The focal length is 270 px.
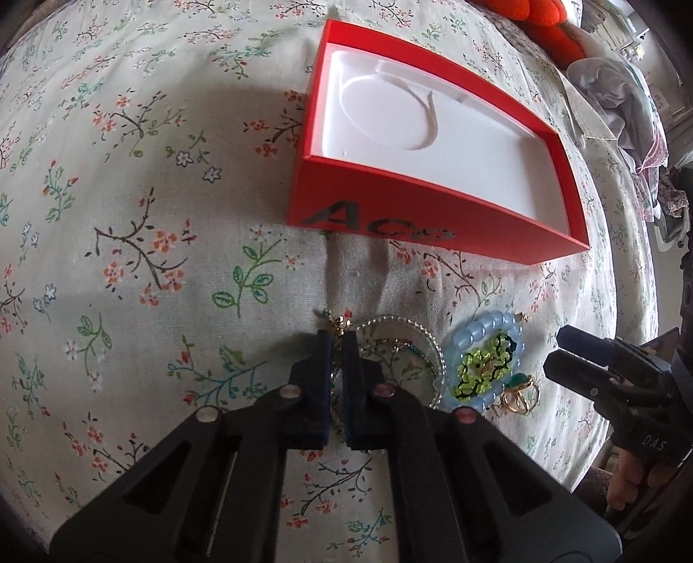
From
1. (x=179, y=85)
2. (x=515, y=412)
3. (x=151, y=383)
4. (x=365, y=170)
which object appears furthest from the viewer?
(x=515, y=412)

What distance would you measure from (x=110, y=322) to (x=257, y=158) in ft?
0.356

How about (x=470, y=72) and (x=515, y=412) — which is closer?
(x=470, y=72)

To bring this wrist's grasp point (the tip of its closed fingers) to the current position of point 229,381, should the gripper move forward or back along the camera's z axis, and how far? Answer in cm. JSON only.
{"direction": "back", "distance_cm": 2.7}

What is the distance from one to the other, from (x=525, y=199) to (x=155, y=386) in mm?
215

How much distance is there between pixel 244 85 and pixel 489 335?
21.0 cm

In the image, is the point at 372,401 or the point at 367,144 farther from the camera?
the point at 367,144

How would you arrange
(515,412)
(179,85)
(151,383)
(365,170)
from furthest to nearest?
(515,412) → (179,85) → (151,383) → (365,170)

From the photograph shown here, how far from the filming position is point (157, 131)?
0.348ft

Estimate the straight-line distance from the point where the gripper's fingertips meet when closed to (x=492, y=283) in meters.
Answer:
0.101

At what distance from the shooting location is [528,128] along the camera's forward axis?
129 mm

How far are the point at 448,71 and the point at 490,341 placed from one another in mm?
158

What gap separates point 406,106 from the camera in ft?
0.367

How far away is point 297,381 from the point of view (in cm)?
8.5

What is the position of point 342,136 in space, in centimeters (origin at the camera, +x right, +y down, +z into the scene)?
(0.3, -5.4, 9.6)

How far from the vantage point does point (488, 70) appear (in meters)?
0.232

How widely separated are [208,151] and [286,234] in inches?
2.38

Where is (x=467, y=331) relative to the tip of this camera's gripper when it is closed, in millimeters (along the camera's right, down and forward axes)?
(73, -3, 1)

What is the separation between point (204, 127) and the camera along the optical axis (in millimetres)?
115

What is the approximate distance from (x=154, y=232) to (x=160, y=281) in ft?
0.078

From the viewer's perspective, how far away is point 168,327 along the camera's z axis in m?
0.099

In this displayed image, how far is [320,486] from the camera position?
0.102 m

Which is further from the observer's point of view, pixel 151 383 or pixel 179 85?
pixel 179 85

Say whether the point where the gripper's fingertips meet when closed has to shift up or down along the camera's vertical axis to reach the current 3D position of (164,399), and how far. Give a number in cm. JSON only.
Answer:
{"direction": "down", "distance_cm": 2.3}

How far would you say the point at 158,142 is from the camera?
0.105m

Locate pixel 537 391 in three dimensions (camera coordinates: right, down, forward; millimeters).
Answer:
(154, 90, 144)

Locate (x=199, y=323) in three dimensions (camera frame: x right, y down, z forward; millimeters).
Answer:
(-58, 22, 104)
